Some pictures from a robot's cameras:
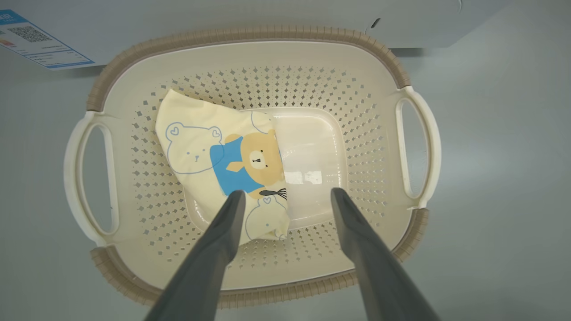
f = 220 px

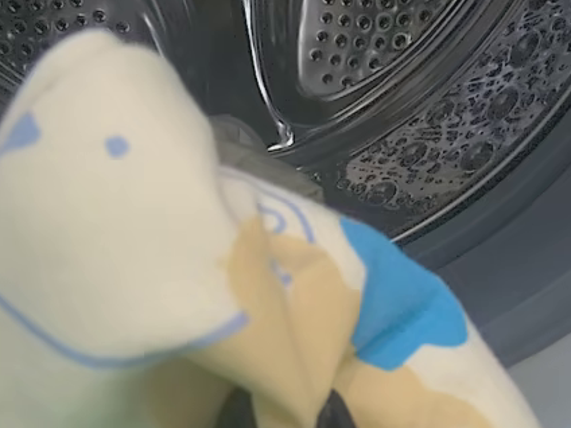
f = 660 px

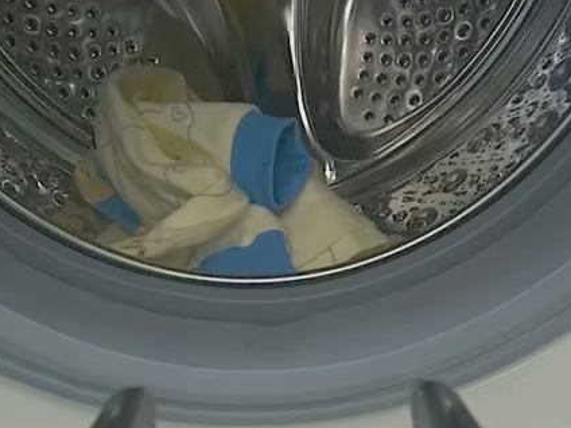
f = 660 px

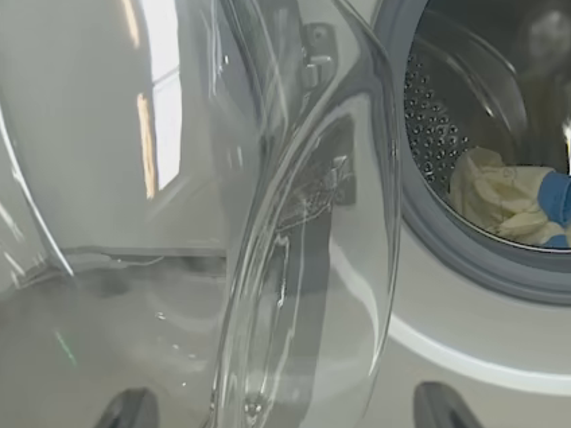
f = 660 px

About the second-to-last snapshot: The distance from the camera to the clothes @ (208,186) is 354 mm.
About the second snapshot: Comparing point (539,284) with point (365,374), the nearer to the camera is point (365,374).
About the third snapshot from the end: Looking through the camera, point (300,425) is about 86 mm away.
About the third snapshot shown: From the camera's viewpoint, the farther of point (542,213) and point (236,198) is point (236,198).
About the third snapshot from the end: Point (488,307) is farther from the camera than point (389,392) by 136 mm.
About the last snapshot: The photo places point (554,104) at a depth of 783 mm.
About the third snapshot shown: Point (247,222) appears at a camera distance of 357 mm.
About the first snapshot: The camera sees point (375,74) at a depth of 188 mm.
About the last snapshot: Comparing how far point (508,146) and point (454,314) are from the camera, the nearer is point (454,314).
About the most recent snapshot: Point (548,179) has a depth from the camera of 673 mm.
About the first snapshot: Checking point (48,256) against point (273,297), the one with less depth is point (273,297).
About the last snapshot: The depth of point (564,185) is 670 mm.
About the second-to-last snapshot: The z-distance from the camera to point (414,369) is 226 mm.
